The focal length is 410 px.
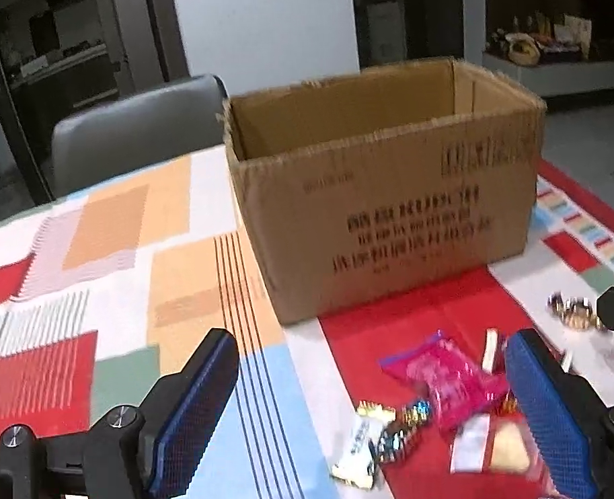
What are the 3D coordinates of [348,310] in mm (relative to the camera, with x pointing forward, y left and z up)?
(340, -34, -51)

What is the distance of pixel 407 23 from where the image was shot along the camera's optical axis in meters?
3.106

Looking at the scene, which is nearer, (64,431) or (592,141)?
(64,431)

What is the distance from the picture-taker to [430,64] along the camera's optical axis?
36.0cm

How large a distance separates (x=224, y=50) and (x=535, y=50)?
1.661 metres

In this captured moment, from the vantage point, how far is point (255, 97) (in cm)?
35.4

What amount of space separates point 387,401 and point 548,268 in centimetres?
19.3

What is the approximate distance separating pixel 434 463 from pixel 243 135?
0.313 meters

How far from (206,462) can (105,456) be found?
21.3 cm

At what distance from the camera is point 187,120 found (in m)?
0.690

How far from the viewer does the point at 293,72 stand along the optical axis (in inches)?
52.97

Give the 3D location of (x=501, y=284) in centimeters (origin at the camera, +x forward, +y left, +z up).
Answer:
(32.9, -16.6, -3.2)

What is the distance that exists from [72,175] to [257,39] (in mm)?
839

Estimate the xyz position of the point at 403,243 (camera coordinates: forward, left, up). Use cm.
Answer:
(30.3, -7.2, 0.5)

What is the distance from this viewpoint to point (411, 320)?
319 mm

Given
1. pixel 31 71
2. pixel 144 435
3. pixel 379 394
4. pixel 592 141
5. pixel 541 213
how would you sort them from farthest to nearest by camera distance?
pixel 31 71, pixel 592 141, pixel 541 213, pixel 379 394, pixel 144 435

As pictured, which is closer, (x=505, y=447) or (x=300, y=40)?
(x=505, y=447)

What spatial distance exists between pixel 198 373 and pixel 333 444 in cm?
18.6

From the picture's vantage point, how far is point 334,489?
0.226m

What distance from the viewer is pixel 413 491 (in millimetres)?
214

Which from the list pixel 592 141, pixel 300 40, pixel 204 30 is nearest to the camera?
pixel 204 30

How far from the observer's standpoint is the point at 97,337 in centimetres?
36.5

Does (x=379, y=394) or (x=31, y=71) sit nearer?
(x=379, y=394)
